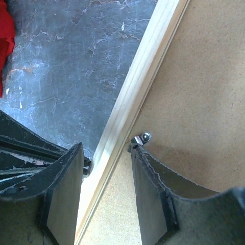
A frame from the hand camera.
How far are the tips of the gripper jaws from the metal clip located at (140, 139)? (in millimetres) 25 millimeters.
